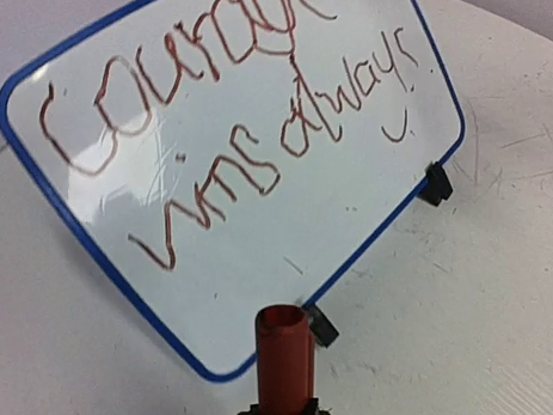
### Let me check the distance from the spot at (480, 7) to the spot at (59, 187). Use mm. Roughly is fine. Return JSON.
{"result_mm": 701}

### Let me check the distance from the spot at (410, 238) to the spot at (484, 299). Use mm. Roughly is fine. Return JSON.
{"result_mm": 77}

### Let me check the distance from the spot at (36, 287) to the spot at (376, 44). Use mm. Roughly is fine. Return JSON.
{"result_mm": 344}

